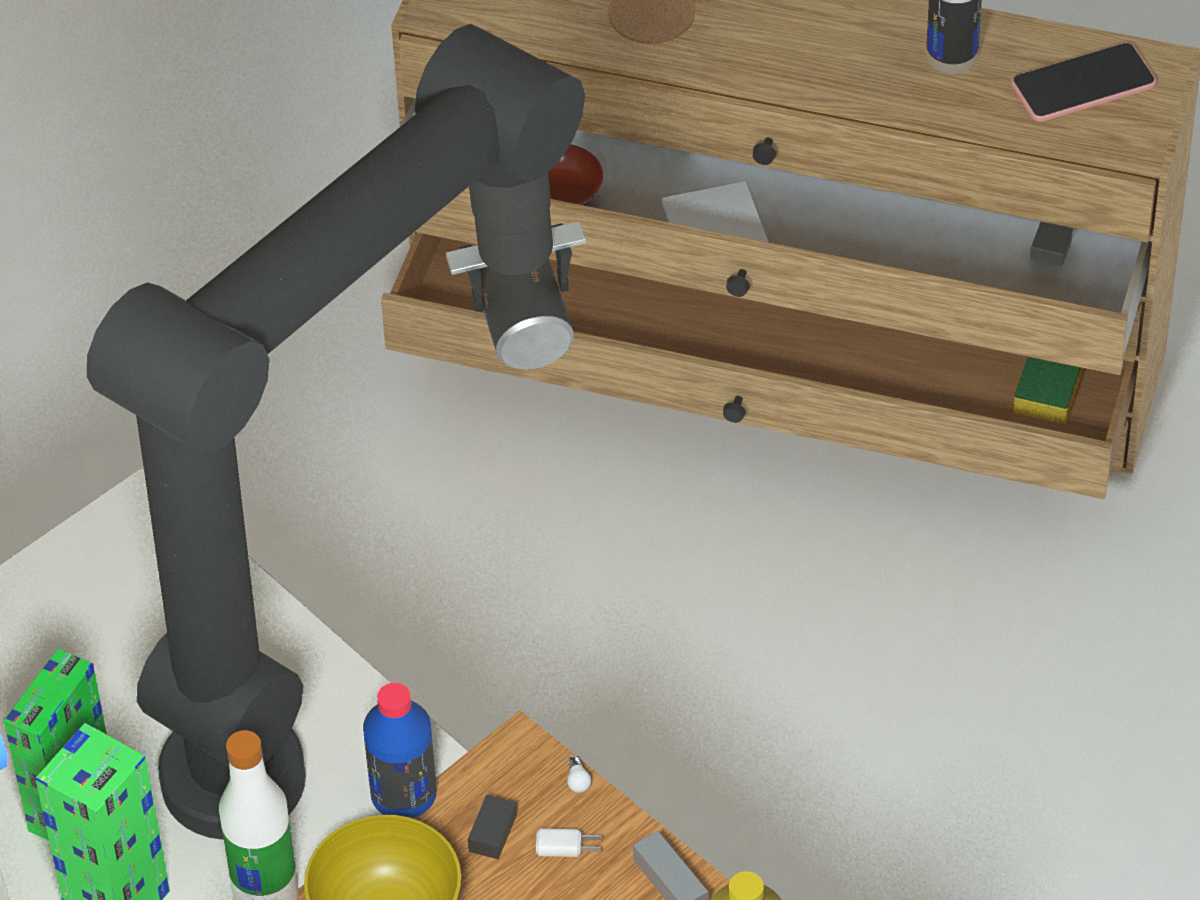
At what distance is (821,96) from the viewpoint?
15.519 feet

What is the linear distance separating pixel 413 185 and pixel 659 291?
1523mm

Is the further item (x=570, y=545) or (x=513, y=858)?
(x=570, y=545)

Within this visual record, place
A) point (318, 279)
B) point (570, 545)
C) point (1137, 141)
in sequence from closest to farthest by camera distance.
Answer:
point (318, 279) → point (1137, 141) → point (570, 545)

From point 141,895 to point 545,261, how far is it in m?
0.682

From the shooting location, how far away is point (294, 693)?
3796mm

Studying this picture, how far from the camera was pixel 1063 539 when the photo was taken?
196.08 inches

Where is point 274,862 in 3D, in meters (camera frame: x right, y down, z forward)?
(-0.290, 0.367, 3.744)

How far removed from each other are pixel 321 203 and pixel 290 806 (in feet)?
2.055

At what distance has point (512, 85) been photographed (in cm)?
365.2

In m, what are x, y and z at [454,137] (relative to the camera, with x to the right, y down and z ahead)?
(-0.125, -0.269, 3.624)

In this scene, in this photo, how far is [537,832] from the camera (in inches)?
151.38

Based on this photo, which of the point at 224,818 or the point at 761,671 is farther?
the point at 761,671

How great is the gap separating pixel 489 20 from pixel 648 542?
0.653m

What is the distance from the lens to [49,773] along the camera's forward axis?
3657 mm

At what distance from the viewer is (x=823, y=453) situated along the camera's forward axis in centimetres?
507.3

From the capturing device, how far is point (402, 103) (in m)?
4.914
